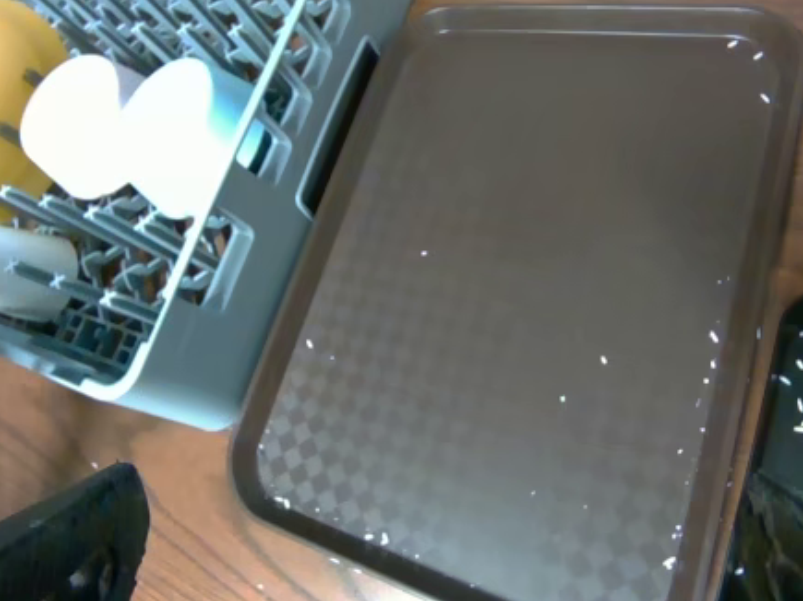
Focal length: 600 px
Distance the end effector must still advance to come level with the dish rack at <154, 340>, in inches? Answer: ~9.3 in
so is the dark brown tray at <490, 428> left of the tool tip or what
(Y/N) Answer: N
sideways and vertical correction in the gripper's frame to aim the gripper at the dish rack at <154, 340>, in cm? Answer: left 16.6 cm; down 9.6 cm
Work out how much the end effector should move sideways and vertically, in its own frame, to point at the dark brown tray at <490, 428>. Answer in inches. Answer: right 1.3 in; down 6.0 in
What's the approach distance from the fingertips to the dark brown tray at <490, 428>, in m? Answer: ~0.227 m
